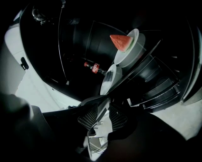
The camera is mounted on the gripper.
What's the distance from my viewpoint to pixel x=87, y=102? about 145 mm
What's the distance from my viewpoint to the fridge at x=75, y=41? about 243 mm
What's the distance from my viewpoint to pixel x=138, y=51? about 89 mm
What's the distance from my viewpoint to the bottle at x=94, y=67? about 262 mm
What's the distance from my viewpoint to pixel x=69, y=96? about 193 mm
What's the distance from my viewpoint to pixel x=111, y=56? about 288 mm
